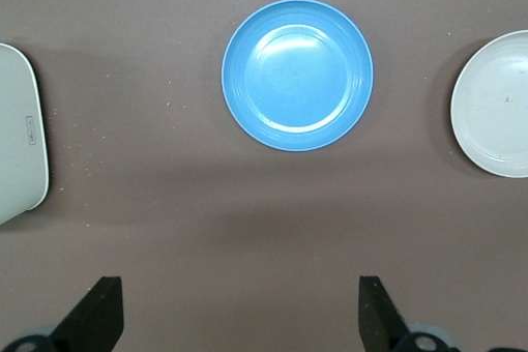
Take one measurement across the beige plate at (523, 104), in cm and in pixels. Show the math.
Real span ≈ 19.8 cm
Edge pixels: (522, 30), (522, 177)
Span in pixels = 177 - 30 = 147 px
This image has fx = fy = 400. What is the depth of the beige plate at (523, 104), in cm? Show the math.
Distance from the camera = focal length × real span / span in pixels = 400 × 19.8 / 147 = 53.9 cm
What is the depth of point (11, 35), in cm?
54.0
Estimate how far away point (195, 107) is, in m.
0.555
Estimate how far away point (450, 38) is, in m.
0.539
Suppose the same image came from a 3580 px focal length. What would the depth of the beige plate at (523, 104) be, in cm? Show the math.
Distance from the camera = focal length × real span / span in pixels = 3580 × 19.8 / 147 = 482.2 cm
